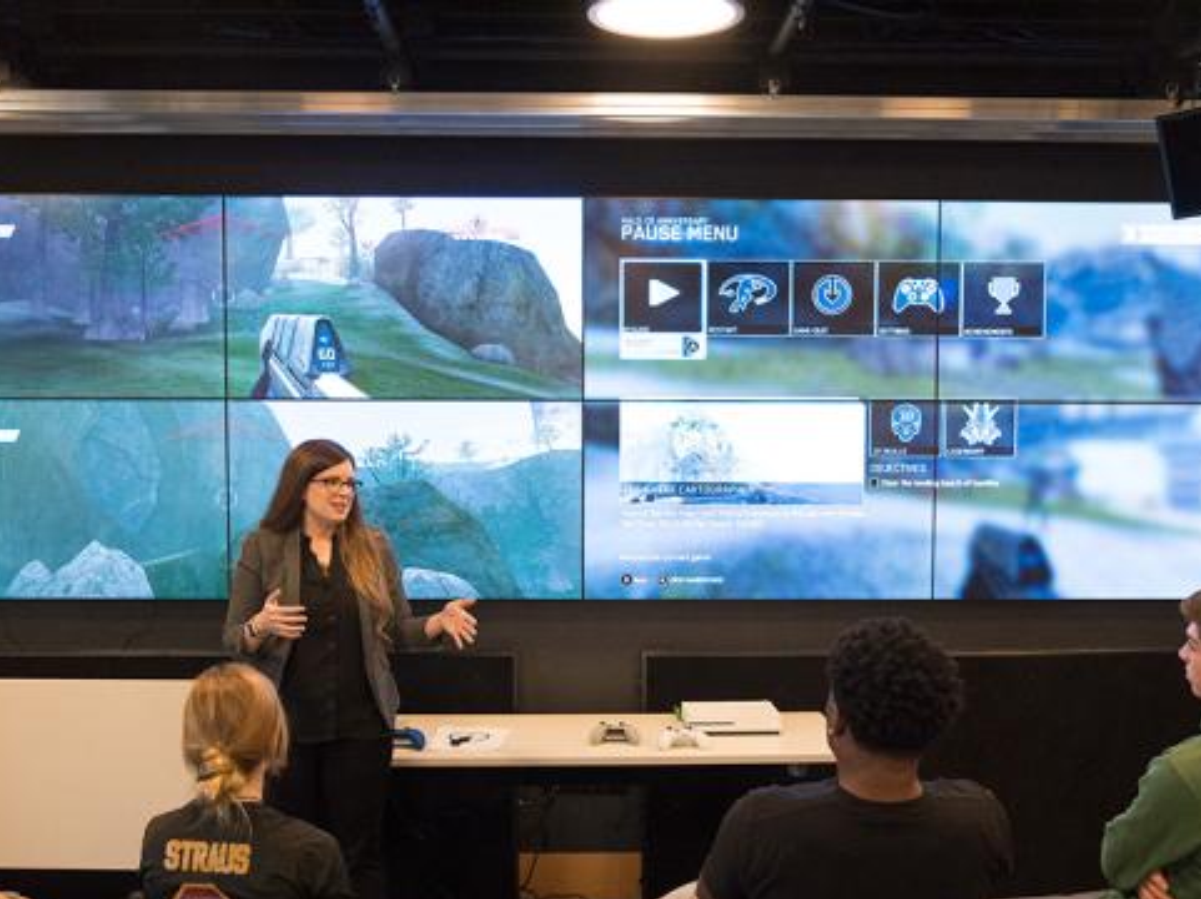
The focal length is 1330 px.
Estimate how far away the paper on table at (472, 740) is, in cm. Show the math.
Edge pixels: (427, 738), (506, 739)
Actual span ≈ 23.4 cm
Span in the image = √((506 − 427)² + (739 − 738)²) = 79 px
Distance from the camera = focal length × actual span ÷ span in the image = 1330 × 23.4 ÷ 79 = 393.9 cm
